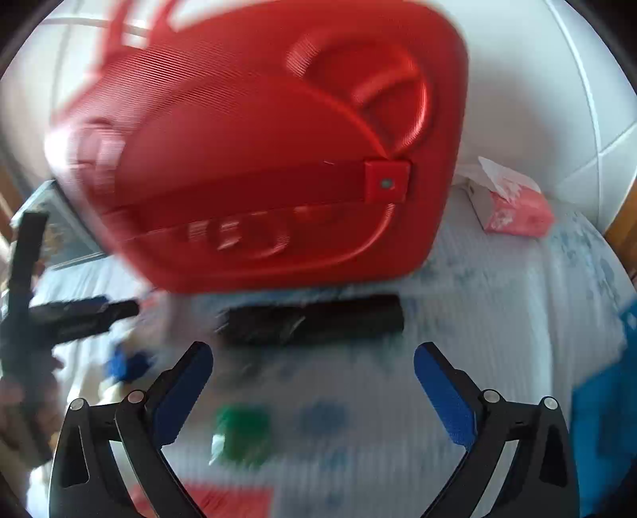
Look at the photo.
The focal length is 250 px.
point <423, 101> camera range	87 millimetres
point <271, 67> camera range	79 millimetres
point <471, 166> camera range	274 millimetres
point <281, 437> camera range	157 millimetres
point <452, 207> camera range	277 millimetres
point <409, 212> camera range	141 millimetres
camera depth of point <338, 360>	189 millimetres
estimated 3D distance, point <271, 67> to point <471, 166>	315 millimetres
